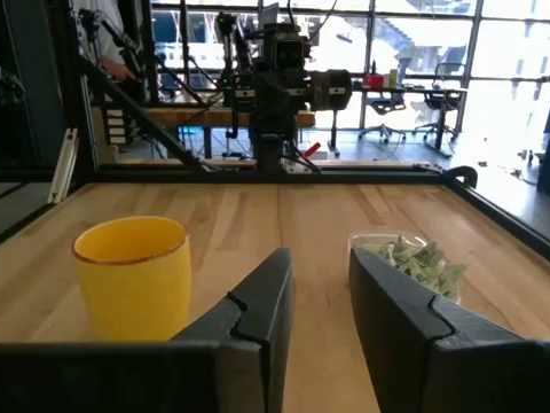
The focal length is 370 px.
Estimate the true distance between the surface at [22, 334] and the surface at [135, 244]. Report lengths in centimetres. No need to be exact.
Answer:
13
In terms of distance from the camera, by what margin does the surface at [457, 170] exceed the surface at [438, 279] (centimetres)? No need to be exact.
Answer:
41
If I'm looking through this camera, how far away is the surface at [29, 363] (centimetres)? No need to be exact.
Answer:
3
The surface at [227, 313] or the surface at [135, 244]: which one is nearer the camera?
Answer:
surface at [227, 313]
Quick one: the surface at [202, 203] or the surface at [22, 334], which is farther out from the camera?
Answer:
surface at [202, 203]
